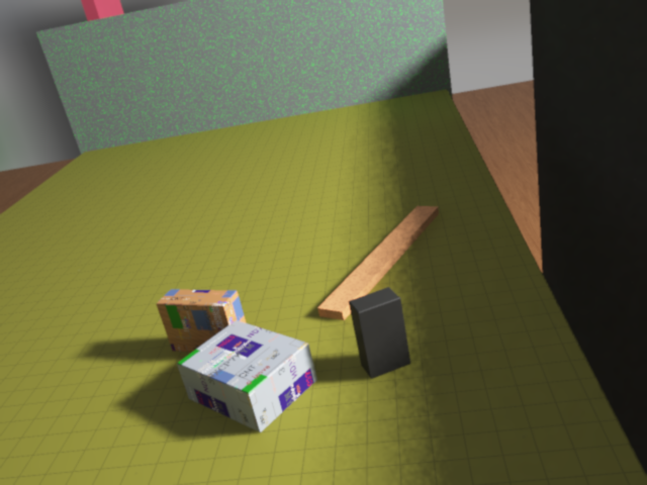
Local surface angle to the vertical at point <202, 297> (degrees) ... 90
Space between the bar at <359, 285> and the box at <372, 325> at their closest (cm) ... 8.5
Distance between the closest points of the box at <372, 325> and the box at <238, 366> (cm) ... 4.4
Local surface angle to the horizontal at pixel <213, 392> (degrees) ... 90
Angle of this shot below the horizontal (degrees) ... 25
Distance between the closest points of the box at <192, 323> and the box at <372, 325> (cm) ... 13.6
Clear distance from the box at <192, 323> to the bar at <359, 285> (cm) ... 7.9
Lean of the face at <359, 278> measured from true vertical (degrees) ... 90
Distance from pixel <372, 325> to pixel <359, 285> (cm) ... 16.2
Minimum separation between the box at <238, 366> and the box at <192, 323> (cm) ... 0.6
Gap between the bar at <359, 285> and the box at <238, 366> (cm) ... 8.9
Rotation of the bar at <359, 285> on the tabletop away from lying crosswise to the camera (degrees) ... 59
